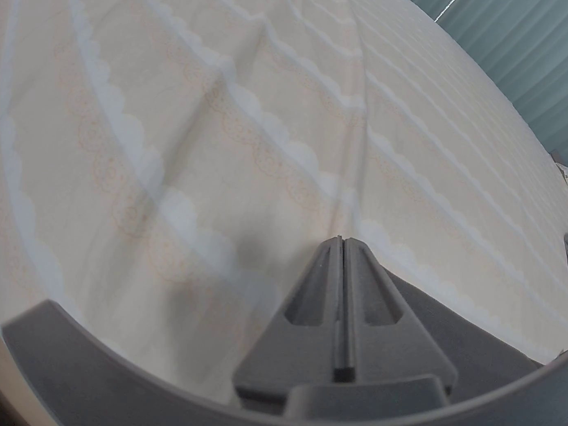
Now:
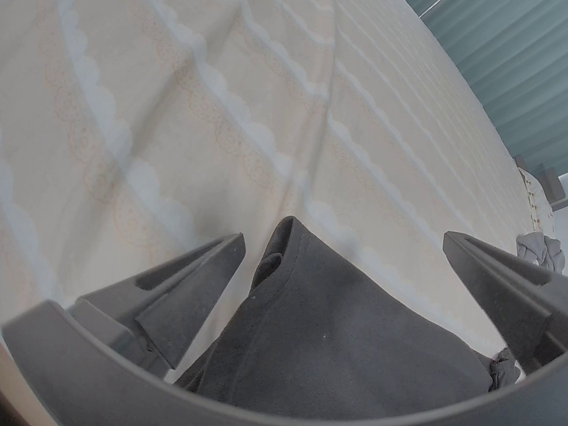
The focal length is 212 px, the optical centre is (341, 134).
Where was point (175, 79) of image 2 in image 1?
[206, 102]
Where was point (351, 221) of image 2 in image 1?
[404, 238]
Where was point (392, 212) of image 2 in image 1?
[443, 224]
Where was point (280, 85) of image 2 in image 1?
[314, 100]
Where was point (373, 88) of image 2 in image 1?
[406, 96]
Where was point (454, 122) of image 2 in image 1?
[489, 122]
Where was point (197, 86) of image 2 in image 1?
[230, 108]
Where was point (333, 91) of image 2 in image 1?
[368, 102]
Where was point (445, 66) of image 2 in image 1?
[469, 67]
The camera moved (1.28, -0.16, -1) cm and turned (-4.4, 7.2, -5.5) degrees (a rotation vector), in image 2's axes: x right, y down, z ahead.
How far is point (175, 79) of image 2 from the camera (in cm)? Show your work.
In image 1: (206, 102)
Lens distortion: too large to triangulate
Estimated depth ~ 11.6 cm
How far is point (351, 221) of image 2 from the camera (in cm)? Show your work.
In image 1: (404, 238)
Lens distortion: too large to triangulate
Estimated depth ~ 16.5 cm
